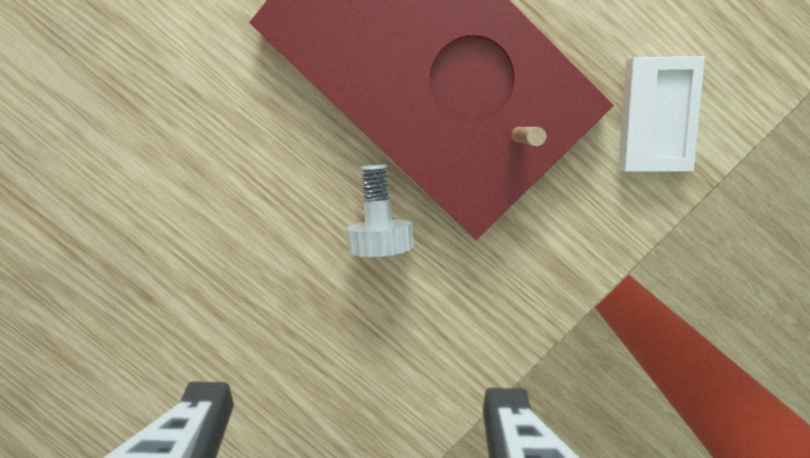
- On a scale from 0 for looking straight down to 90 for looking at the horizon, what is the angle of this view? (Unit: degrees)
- 12 degrees
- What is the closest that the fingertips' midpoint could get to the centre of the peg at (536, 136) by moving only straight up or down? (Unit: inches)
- 3.2 inches
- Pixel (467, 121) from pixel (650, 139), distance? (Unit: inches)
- 3.9 inches
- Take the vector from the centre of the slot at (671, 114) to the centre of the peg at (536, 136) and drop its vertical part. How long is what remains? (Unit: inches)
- 3.2 inches
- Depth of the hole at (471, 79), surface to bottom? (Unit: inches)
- 0.2 inches
